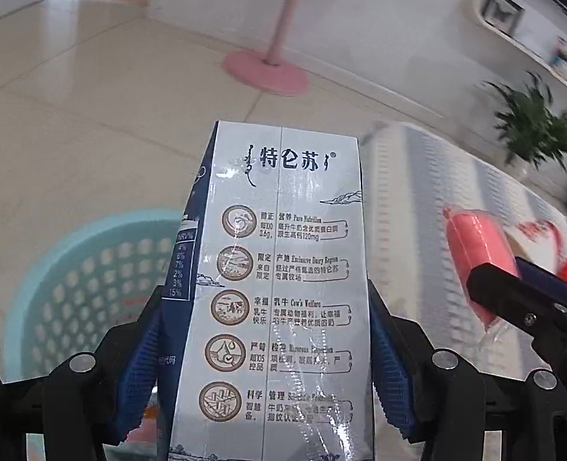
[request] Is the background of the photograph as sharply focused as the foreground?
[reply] No, the background is noticeably more blurred than the foreground.
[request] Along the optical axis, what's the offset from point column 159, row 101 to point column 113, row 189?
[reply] -29.1 centimeters.
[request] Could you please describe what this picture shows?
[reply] The picture shows a white and dark blue carton with Chinese text held between black gripper fingers, with a light blue perforated basket, a grey-and-white striped cloth and a green plant behind it.
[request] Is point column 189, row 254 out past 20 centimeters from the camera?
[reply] No
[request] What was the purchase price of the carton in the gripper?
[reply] The purchase price cannot be determined from the photograph.
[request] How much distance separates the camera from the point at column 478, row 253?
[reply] I'd estimate 15.4 centimeters.
